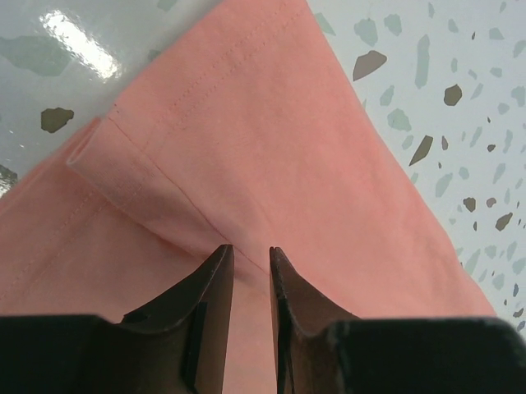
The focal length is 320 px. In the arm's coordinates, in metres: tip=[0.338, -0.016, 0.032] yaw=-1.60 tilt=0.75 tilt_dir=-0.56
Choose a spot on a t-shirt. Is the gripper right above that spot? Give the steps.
T-shirt: pixel (270, 123)
Going straight down, the gripper lands at: (237, 241)
Offset right in the picture ~ 0.019 m
Offset up in the picture ~ 0.059 m
Picture right, in the arm's axes = (cos(yaw), sin(yaw)) = (cos(-1.60), sin(-1.60)) = (-0.029, -1.000)
Picture up, in the arm's axes = (-sin(yaw), cos(yaw)) = (1.000, -0.029)
Move = offset right * picture right + offset up * picture up = 0.019 * (-0.029, -1.000) + 0.059 * (1.000, -0.029) = (0.058, -0.021) m
Target = tip + move = (0.338, -0.016) + (0.058, -0.021) = (0.396, -0.037) m
Distance to move = sqrt(0.058**2 + (-0.021)**2) = 0.062 m
Lined up (within 0.02 m)? 0.062 >= 0.02, so no
